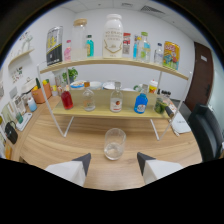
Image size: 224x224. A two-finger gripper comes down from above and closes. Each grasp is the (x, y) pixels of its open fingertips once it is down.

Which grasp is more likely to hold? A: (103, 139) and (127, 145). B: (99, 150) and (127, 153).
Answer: A

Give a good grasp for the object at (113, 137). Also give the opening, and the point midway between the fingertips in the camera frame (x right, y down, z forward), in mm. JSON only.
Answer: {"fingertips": [[101, 140], [128, 143]], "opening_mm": 83, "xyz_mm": [9, 92, 260]}

